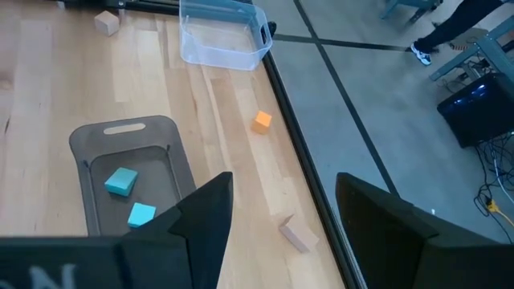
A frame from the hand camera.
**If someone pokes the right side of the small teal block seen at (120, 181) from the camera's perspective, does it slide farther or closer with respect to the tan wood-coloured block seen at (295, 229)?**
farther

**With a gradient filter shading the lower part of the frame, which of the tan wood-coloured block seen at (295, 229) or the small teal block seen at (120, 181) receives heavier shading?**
the tan wood-coloured block

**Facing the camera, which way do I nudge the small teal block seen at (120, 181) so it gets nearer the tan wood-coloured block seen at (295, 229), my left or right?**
left

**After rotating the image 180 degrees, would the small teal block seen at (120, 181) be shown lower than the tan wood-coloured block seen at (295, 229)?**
yes

